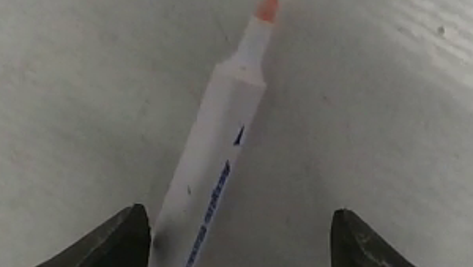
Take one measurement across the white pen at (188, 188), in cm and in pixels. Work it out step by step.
True span ≈ 1.3 cm
Edges: (171, 182), (220, 201)
Span in pixels = √((220 − 171)² + (201 − 182)²) = 53 px
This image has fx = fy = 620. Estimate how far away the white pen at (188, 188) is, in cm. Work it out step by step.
Distance from the camera = focal length × true span ÷ span in pixels = 620 × 1.3 ÷ 53 = 15.2 cm
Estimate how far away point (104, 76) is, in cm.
15.2
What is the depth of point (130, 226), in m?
0.136
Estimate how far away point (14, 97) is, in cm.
15.5
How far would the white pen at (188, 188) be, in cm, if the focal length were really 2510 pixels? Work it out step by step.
Distance from the camera = focal length × true span ÷ span in pixels = 2510 × 1.3 ÷ 53 = 61.6 cm
